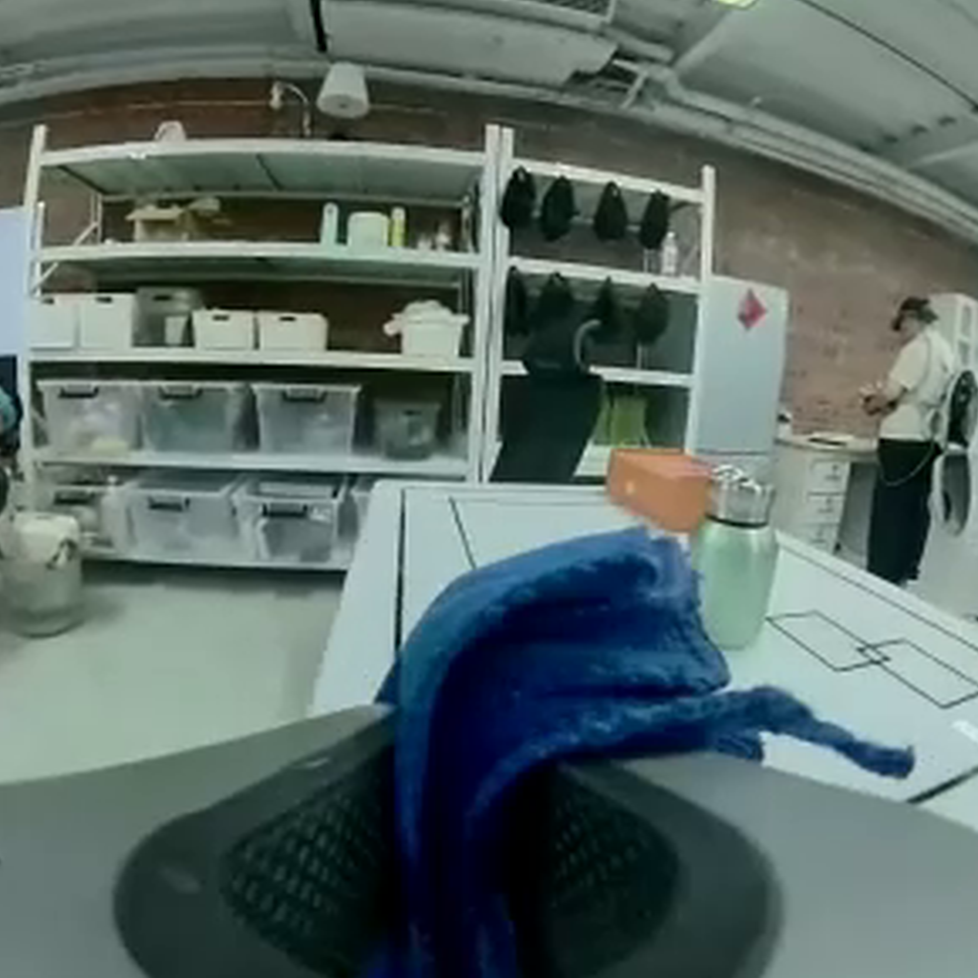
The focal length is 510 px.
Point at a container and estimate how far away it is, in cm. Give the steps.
Pixel: (298, 416)
Endpoints: (261, 419), (355, 419)
Span in the image = 355 - 261 = 94 px
Physical span ≈ 39.3 cm
Distance from the camera = focal length * physical span / span in the image = 510 * 39.3 / 94 = 213.2 cm
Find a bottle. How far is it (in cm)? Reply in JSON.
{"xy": [733, 548], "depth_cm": 36.4}
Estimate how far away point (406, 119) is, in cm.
248.8
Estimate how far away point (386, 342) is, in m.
2.593
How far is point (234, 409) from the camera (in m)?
1.980
